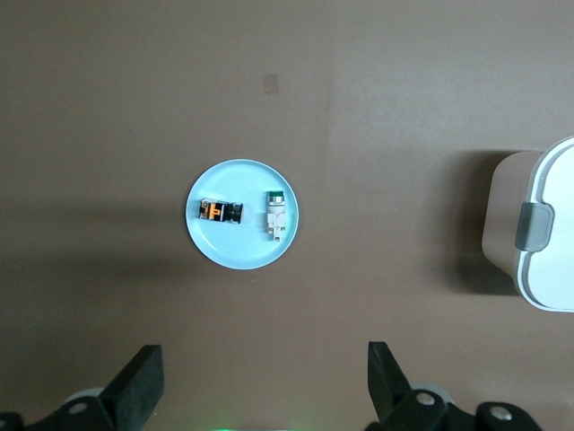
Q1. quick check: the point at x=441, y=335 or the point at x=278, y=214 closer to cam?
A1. the point at x=278, y=214

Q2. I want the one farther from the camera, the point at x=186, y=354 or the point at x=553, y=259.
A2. the point at x=186, y=354

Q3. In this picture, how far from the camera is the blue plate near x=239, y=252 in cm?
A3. 60.2 centimeters

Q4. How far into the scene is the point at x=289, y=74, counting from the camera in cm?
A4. 55.0 centimeters

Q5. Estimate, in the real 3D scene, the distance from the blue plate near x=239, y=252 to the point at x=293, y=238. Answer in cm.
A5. 9.8 centimeters

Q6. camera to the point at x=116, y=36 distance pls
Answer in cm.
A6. 53.4 centimeters

